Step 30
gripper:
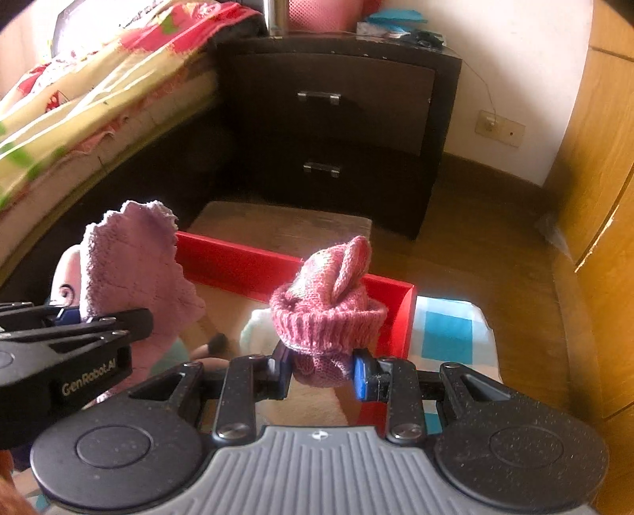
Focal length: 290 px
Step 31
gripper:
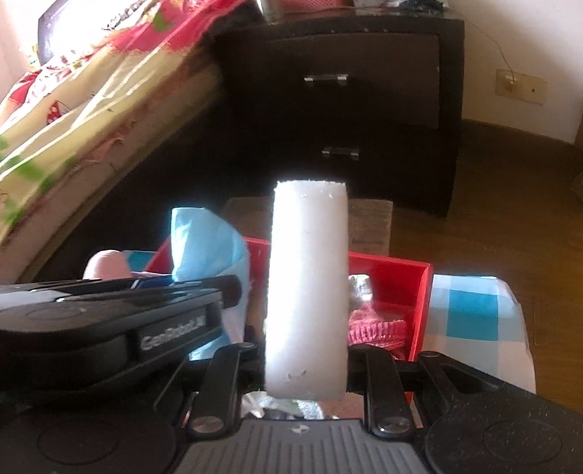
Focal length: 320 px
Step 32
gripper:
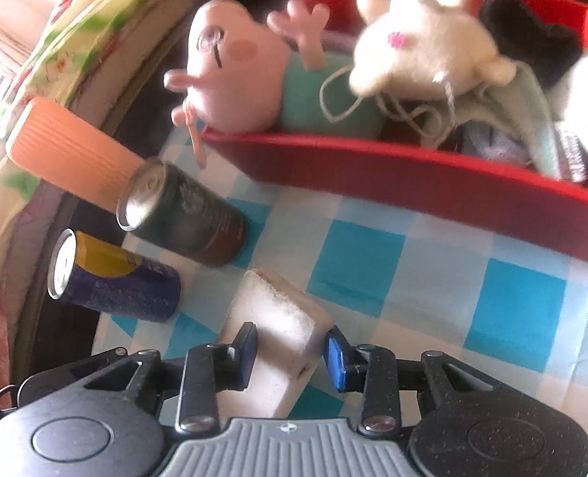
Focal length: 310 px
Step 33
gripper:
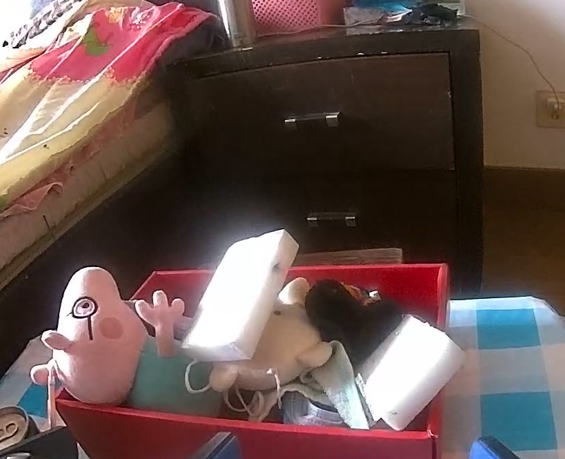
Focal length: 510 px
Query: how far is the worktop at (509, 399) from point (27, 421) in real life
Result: 0.347 m
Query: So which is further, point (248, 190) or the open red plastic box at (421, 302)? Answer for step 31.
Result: Point (248, 190)
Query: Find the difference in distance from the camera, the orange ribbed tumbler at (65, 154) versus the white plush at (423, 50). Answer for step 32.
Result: 0.069 m
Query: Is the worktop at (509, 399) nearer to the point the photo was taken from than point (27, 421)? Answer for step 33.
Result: No
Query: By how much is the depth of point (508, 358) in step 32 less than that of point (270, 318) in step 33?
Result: 0.228 m
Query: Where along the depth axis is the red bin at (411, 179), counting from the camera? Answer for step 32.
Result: 0.152 m
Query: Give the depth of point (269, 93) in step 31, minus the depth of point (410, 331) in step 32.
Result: 0.510 m
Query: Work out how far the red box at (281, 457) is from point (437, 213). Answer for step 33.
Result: 0.635 m
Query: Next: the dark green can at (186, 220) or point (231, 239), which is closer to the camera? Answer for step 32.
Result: The dark green can at (186, 220)
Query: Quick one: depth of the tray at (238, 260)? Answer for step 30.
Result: 0.281 m
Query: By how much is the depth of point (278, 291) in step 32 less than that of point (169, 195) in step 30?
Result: 0.430 m
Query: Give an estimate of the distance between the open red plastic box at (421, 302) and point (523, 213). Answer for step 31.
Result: 0.708 m
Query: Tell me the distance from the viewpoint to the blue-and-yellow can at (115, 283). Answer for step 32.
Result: 0.201 m
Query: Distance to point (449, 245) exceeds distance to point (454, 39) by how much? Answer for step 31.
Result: 0.246 m
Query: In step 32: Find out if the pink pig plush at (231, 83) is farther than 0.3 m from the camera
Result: No
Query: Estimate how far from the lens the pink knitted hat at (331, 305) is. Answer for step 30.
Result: 0.119 m
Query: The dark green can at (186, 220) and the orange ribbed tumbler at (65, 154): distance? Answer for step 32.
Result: 0.116 m
